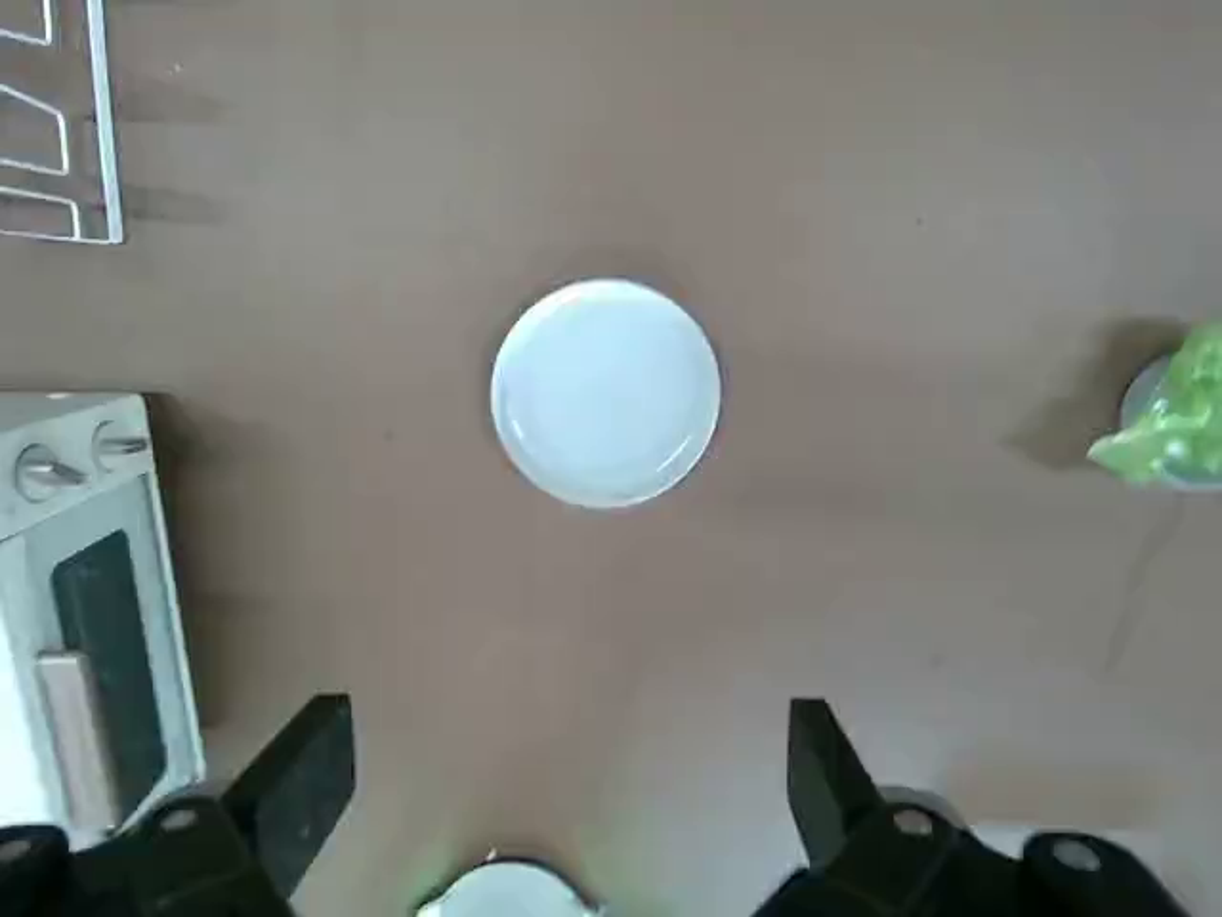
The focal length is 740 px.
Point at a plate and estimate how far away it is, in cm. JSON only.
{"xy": [604, 373], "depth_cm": 60.4}
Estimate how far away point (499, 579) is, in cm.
66.0
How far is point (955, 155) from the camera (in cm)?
57.6
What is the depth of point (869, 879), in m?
0.082
